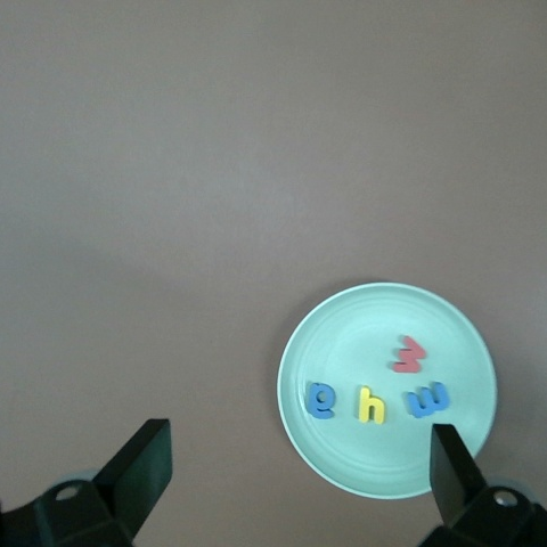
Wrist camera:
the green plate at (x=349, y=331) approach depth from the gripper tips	27 cm
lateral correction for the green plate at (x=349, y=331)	right
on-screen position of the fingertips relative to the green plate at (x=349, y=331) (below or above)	below
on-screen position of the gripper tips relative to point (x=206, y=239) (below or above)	below
